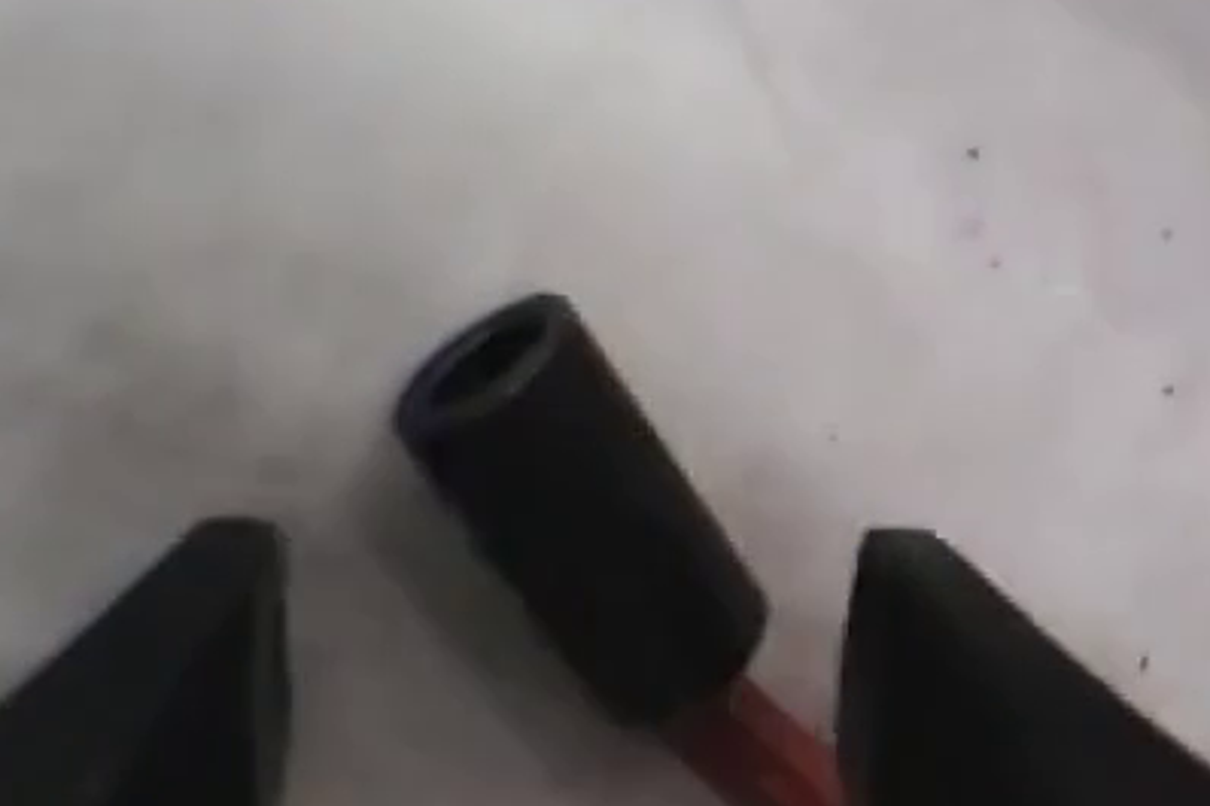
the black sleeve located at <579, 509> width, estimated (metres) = 0.017
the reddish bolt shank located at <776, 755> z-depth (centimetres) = 14.0
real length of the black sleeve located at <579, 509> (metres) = 0.036
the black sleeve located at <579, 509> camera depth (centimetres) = 11.8
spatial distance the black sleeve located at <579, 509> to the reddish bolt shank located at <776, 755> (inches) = 1.6
